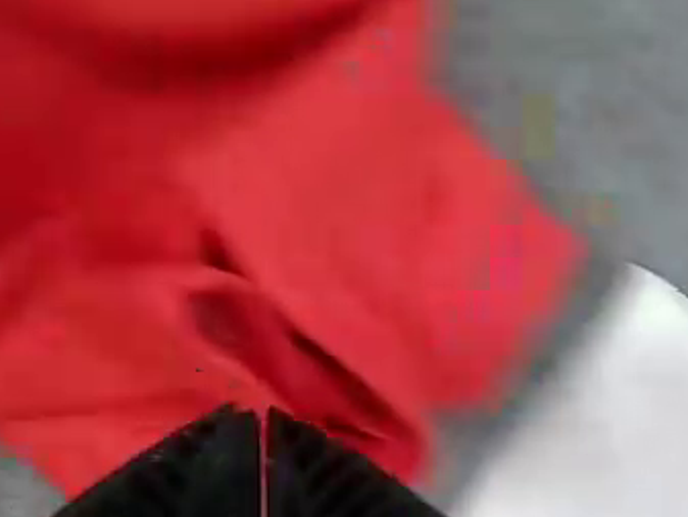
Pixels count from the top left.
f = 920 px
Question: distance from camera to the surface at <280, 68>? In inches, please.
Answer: Its depth is about 8.1 in.

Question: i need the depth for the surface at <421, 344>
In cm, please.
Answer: I'd say 21.5 cm.

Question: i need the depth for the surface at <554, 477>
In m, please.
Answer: 0.230 m from the camera.

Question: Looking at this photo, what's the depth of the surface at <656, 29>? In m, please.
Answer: Somewhere near 0.226 m.

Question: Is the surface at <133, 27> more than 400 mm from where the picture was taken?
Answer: no

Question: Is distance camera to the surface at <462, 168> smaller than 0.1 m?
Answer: no

